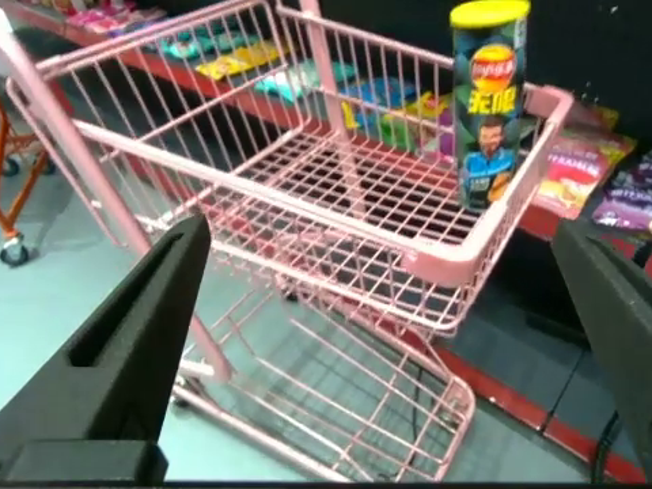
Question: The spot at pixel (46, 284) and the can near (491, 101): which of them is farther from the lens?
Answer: the spot at pixel (46, 284)

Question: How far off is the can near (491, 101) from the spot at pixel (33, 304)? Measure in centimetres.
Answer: ~131.4 centimetres

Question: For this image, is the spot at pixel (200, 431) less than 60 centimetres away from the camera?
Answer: no

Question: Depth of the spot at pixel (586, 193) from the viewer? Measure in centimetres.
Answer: ~62.7 centimetres

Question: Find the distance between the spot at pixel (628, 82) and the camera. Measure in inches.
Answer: ~28.4 inches

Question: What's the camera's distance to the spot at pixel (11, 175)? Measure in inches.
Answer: ~66.2 inches

